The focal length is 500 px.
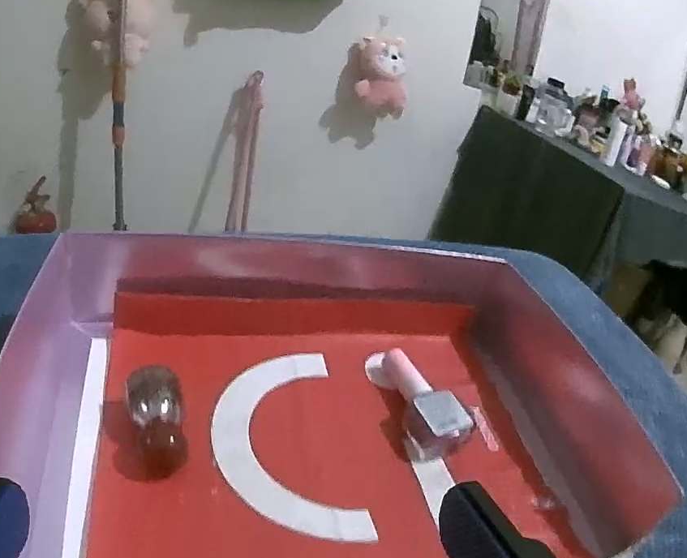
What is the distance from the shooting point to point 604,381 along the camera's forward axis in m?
0.269

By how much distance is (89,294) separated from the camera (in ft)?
0.939

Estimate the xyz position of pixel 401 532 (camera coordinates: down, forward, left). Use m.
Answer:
(0.123, 0.225, -0.034)

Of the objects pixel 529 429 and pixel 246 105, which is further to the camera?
pixel 246 105

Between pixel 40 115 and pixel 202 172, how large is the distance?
507 mm

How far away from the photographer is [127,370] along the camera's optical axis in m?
0.270

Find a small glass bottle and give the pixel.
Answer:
(153,417)

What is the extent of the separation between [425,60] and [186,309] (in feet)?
4.722

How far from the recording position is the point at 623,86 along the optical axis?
179.9cm

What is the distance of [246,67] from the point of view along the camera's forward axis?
131.5 centimetres

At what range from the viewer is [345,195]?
1.641 meters

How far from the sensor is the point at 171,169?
4.546 feet

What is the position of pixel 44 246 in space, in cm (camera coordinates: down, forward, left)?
(-3.3, 36.6, 24.7)

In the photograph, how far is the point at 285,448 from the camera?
254 mm

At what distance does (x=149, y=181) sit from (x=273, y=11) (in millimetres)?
617

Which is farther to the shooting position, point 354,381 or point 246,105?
point 246,105

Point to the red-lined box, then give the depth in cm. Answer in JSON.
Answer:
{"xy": [553, 379], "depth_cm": 31.1}

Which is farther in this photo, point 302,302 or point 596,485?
point 302,302

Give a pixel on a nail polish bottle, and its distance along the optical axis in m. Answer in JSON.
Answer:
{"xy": [427, 405], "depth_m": 0.282}

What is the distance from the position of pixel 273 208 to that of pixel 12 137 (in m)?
0.830
